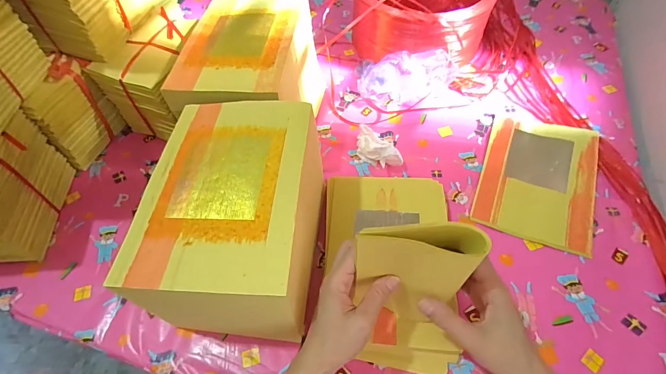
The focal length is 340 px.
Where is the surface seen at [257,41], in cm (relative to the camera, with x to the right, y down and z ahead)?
(-10.9, -21.0, 48.9)

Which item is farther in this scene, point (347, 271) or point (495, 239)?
point (495, 239)

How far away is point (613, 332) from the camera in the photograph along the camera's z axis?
40.0 cm

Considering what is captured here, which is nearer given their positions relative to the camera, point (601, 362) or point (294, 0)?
point (601, 362)

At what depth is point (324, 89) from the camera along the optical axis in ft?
2.177

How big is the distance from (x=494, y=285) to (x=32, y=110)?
1.986 ft

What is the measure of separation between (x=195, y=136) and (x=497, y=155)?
0.460m

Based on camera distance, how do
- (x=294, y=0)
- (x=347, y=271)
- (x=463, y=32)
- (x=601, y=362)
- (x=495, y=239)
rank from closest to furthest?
(x=347, y=271), (x=601, y=362), (x=495, y=239), (x=294, y=0), (x=463, y=32)

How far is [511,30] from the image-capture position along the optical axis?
0.725m

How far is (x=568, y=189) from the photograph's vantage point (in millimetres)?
511

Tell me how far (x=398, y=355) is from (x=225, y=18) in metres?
0.539

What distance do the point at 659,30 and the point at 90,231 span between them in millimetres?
1002

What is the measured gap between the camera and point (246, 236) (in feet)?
1.052

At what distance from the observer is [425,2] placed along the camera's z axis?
77.0 centimetres

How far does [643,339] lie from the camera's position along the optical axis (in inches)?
15.53

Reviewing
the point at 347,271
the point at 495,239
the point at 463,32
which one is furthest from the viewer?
the point at 463,32

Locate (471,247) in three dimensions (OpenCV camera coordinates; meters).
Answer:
(0.115, 0.050, 0.284)

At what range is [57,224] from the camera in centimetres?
50.6

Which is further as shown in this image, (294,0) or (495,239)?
(294,0)

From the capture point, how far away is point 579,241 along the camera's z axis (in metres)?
0.462

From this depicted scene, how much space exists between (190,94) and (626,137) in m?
0.699

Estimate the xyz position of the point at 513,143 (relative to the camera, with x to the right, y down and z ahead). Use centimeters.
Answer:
(30.1, -7.3, 56.9)

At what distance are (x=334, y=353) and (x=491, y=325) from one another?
5.71 inches
